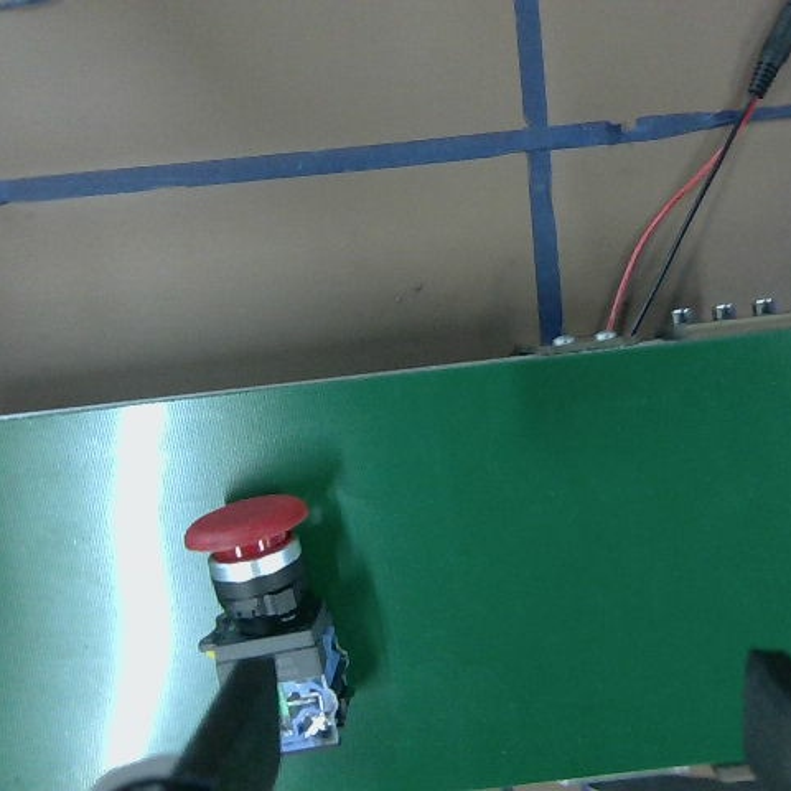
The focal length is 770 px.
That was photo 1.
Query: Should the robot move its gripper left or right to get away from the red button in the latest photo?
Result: Right
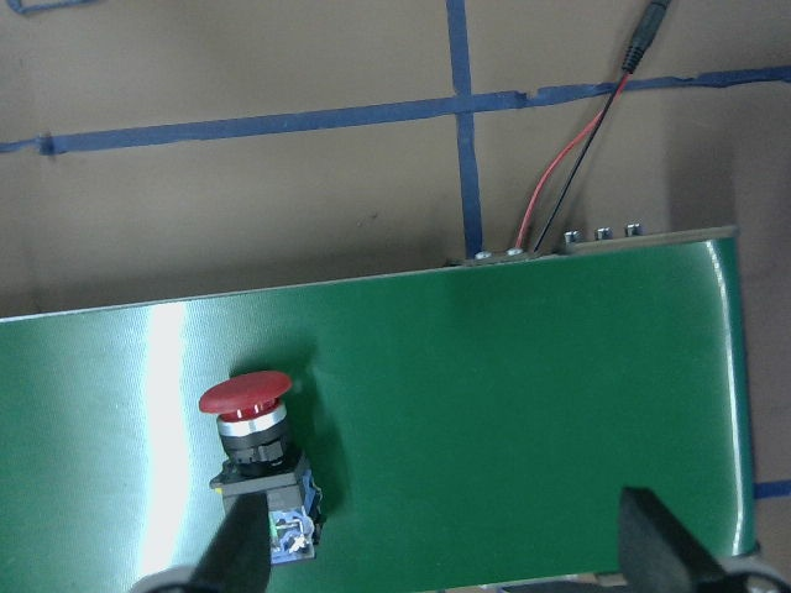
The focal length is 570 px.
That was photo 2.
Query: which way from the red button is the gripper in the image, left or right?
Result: Right
